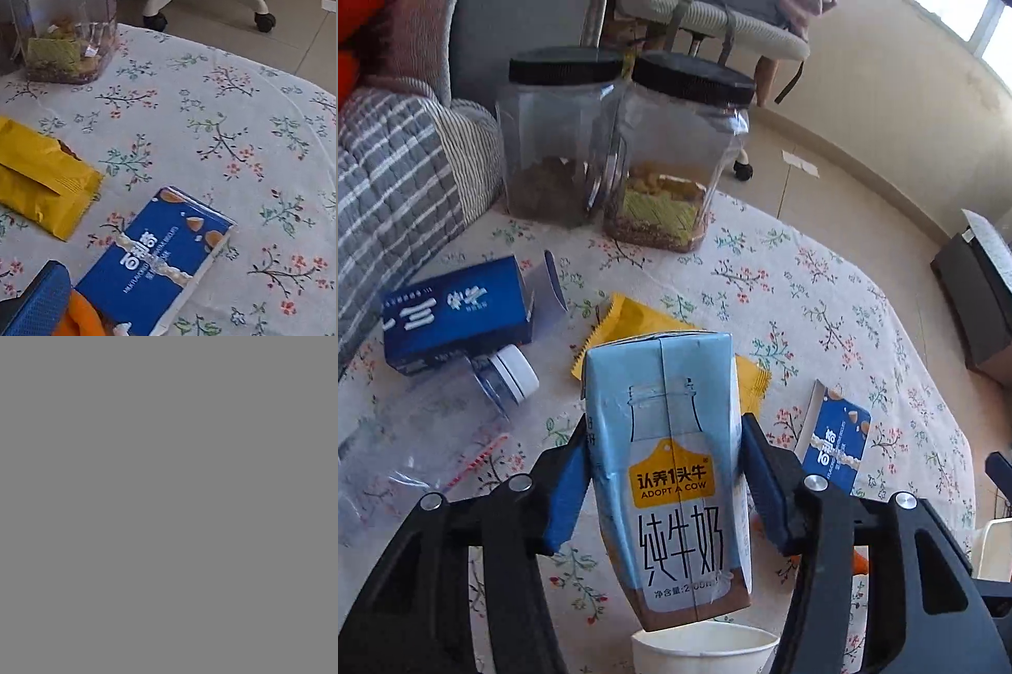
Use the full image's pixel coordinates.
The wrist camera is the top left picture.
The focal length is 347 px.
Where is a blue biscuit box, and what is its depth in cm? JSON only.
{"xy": [155, 250], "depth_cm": 20.9}
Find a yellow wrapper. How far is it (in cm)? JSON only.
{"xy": [28, 174], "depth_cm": 23.8}
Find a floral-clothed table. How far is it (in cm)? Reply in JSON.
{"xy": [268, 150], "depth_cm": 29.6}
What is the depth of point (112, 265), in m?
0.200
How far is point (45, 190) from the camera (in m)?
0.235
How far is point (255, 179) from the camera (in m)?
0.275
